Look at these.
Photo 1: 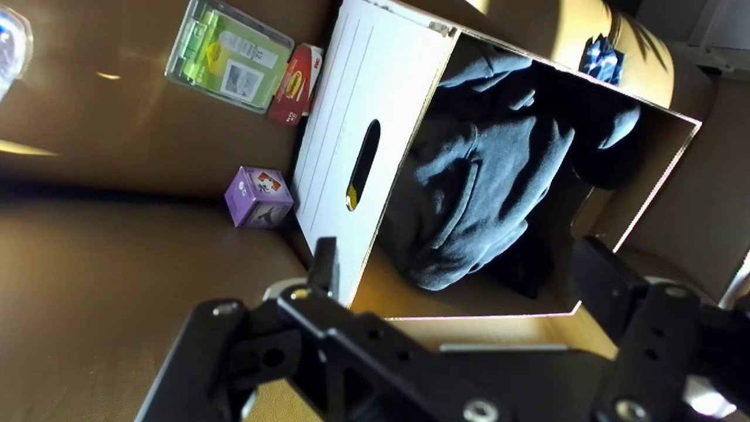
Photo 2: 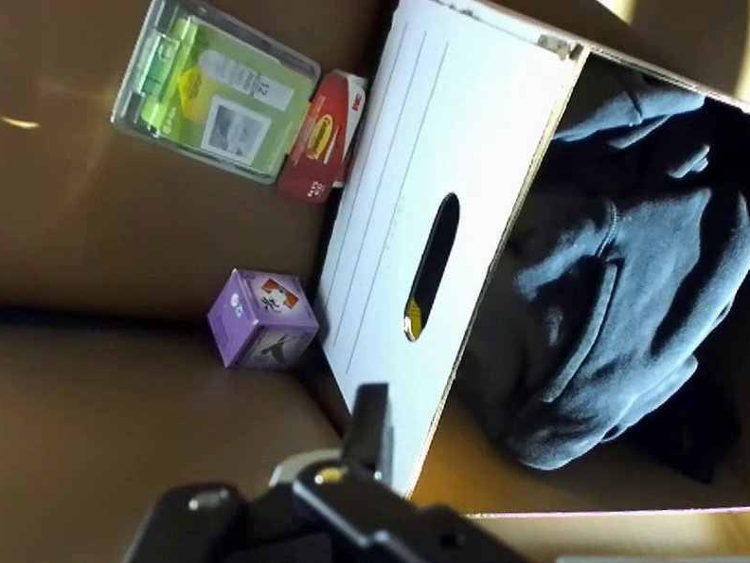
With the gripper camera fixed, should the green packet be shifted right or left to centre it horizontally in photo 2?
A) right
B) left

A

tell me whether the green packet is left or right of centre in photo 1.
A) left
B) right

A

